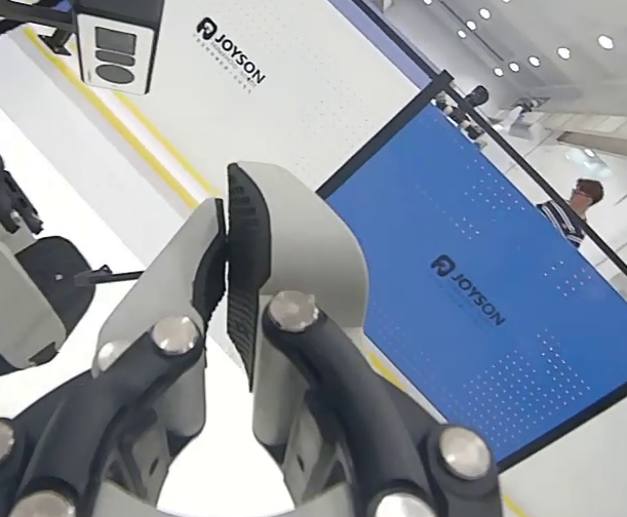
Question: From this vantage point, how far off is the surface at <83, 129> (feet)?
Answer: 4.9 feet.

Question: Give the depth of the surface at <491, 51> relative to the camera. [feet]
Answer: 17.6 feet.

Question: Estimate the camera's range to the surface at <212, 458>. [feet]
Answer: 1.6 feet.

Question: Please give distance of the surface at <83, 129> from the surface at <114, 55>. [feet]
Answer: 4.9 feet.

